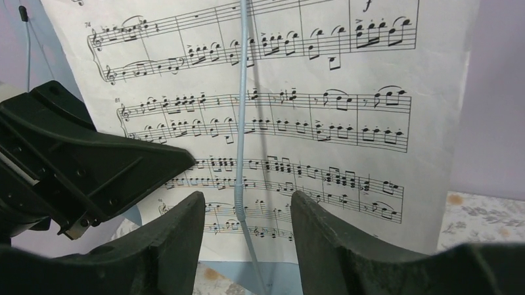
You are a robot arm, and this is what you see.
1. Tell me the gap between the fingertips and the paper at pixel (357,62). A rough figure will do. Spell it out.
eight centimetres
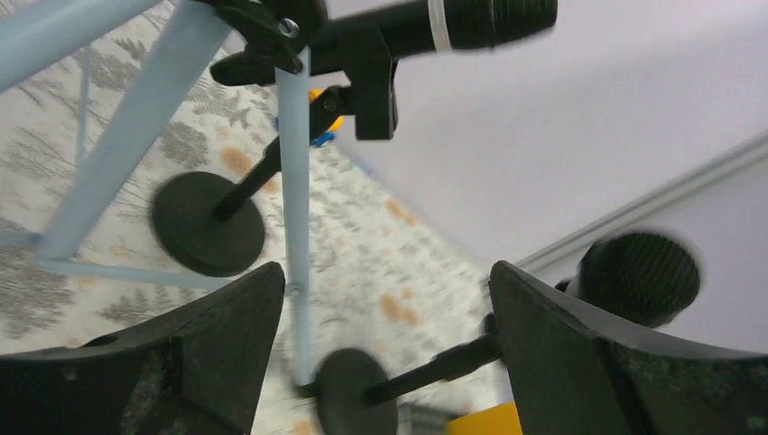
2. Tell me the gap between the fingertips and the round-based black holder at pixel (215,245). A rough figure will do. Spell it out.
twenty-six centimetres
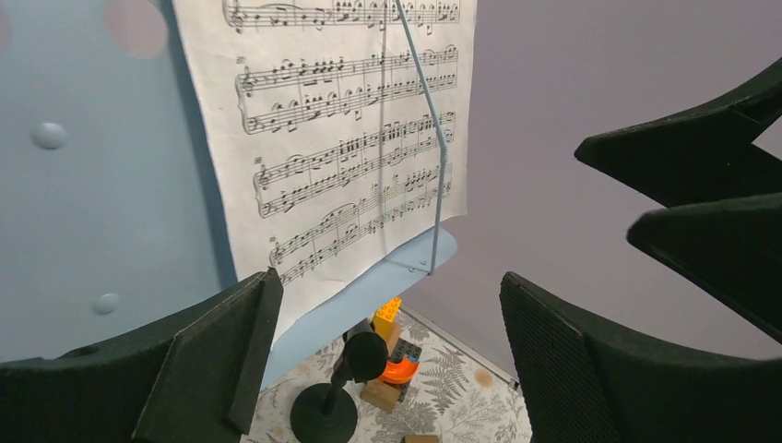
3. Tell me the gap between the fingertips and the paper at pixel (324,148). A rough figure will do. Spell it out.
nine centimetres
